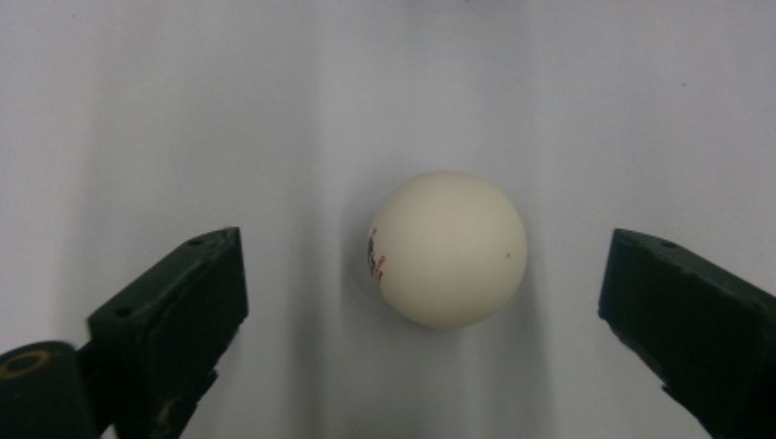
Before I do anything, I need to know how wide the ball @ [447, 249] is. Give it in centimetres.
3.8 centimetres

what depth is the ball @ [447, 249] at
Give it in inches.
3.5 inches

